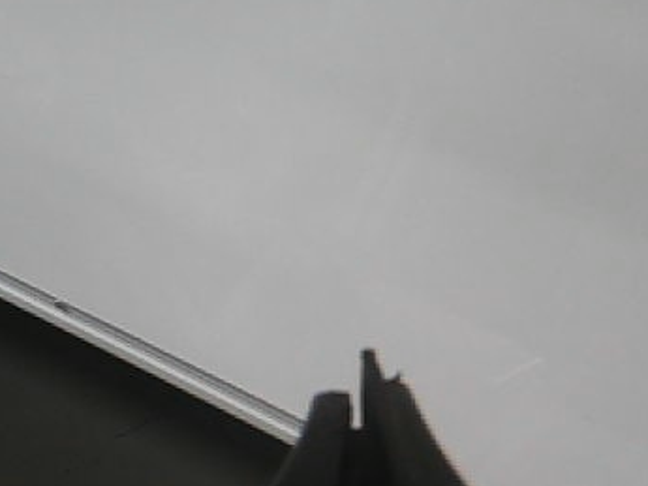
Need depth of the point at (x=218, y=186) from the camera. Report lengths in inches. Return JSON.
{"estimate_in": 19.4}
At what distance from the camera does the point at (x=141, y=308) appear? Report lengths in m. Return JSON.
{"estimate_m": 0.542}
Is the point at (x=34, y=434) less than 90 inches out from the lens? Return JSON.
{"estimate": true}
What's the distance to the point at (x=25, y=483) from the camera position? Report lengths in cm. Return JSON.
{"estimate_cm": 122.3}
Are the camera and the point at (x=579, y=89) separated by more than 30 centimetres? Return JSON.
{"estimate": true}
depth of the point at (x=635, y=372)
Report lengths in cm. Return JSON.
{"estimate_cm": 42.5}
